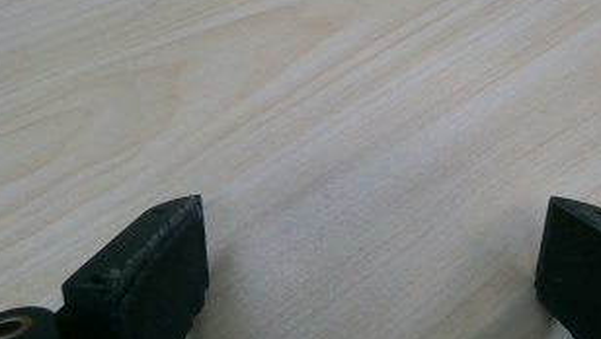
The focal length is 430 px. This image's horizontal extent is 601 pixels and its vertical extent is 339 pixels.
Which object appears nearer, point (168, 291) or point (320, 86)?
point (168, 291)

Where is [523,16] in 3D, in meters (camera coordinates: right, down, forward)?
(0.080, -0.055, 0.148)

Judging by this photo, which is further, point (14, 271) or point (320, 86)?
point (320, 86)

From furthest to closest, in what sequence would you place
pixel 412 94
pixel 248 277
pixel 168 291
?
pixel 412 94
pixel 248 277
pixel 168 291

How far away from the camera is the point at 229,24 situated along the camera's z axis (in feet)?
0.507

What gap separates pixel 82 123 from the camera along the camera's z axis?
0.137 m

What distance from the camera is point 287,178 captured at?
12.2cm

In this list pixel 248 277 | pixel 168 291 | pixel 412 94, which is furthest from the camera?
pixel 412 94

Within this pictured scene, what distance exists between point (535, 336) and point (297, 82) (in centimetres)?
9.9

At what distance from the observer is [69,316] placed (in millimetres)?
62

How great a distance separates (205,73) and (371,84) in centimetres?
5.5

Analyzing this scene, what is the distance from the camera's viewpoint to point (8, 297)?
0.112 metres

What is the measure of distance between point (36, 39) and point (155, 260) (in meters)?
0.125

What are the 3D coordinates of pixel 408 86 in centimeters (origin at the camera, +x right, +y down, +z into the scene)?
(3.5, -2.7, 13.5)

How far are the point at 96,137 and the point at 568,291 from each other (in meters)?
0.132

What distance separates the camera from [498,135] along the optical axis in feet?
0.407

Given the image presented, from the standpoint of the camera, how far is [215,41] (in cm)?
15.1

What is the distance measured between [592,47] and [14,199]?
18.8cm

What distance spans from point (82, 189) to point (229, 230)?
0.045 m

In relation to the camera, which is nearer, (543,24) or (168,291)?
(168,291)

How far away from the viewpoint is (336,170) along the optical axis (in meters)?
0.122

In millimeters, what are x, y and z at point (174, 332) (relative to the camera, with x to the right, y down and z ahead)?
(-22, 29, 77)

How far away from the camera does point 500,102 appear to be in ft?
0.427
